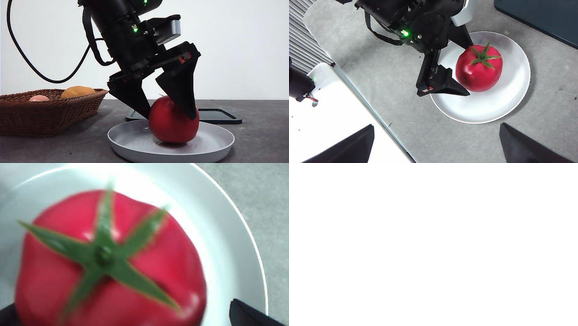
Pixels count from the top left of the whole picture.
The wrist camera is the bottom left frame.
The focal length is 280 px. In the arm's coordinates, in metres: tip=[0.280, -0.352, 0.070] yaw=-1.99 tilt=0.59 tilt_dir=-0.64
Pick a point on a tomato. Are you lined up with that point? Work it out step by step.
Tomato: at (111, 290)
Where the gripper would land: (129, 308)
Offset right in the image: about -0.011 m
Offset up in the image: about 0.007 m
Image right, in the arm's axes = (cos(yaw), sin(yaw)) = (cos(-1.99), sin(-1.99)) = (-0.407, -0.913)
Image up, in the arm's axes = (-sin(yaw), cos(yaw)) = (0.913, -0.407)
Move = offset right * image right + offset up * image up = -0.011 * (-0.407, -0.913) + 0.007 * (0.913, -0.407) = (0.011, 0.007) m
Target = tip + move = (0.280, -0.352) + (0.011, 0.007) = (0.291, -0.345) m
Distance to move = sqrt(0.011^2 + 0.007^2) = 0.013 m
Lined up (within 0.02 m)? 0.013 < 0.02, so yes
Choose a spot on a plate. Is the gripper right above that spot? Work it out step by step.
Plate: at (221, 215)
Where the gripper would land: (129, 308)
Offset right in the image: about 0.063 m
Offset up in the image: about 0.055 m
Image right, in the arm's axes = (cos(yaw), sin(yaw)) = (cos(-1.99), sin(-1.99)) = (-0.407, -0.913)
Image up, in the arm's axes = (-sin(yaw), cos(yaw)) = (0.913, -0.407)
Move = offset right * image right + offset up * image up = 0.063 * (-0.407, -0.913) + 0.055 * (0.913, -0.407) = (0.025, -0.080) m
Target = tip + move = (0.280, -0.352) + (0.025, -0.080) = (0.305, -0.432) m
Distance to move = sqrt(0.025^2 + (-0.080)^2) = 0.084 m
Lined up (within 0.02 m)? 0.084 >= 0.02, so no
